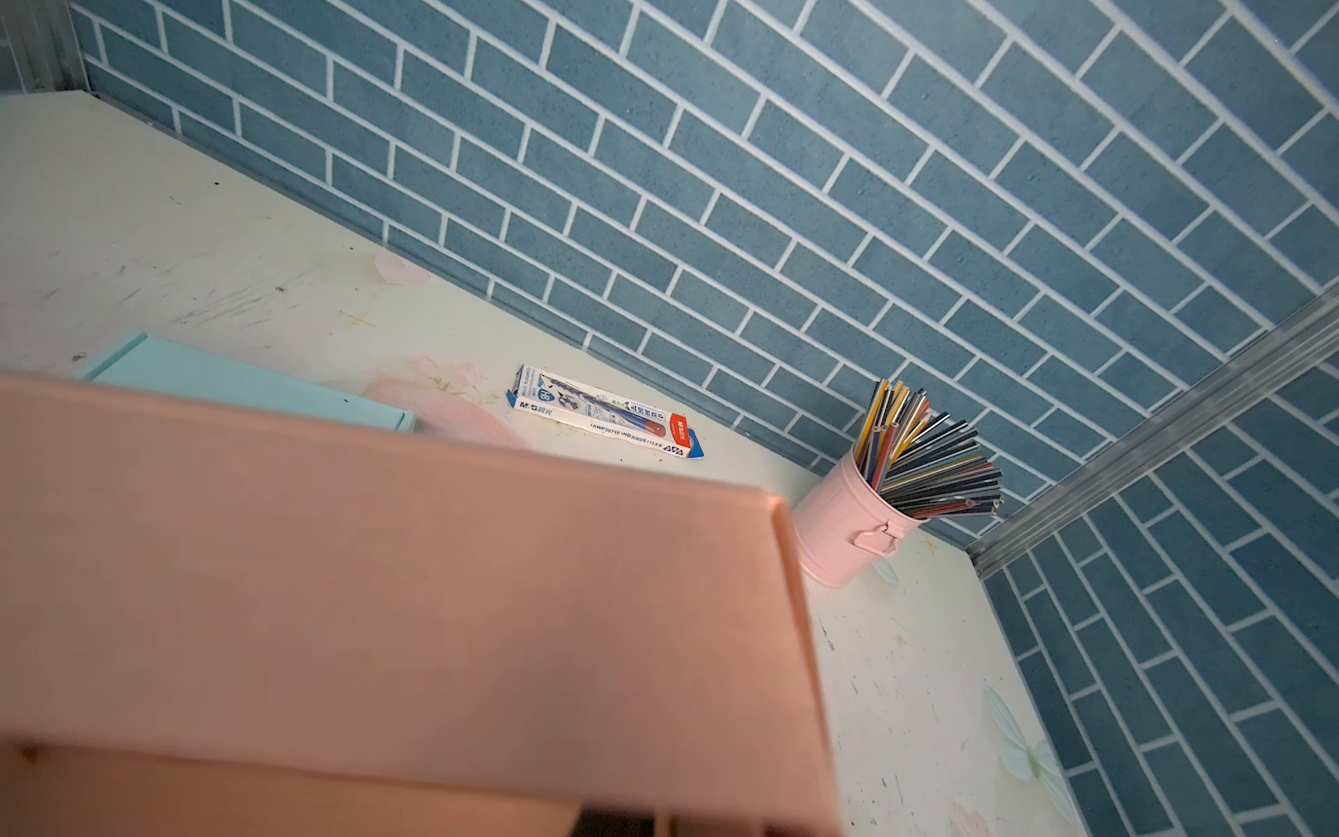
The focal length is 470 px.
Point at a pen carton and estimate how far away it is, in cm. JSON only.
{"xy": [560, 399], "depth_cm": 46.3}
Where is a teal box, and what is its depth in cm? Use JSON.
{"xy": [150, 364], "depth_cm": 27.6}
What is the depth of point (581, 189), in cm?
49.1
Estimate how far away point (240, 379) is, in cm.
29.6
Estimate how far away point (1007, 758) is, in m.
0.457
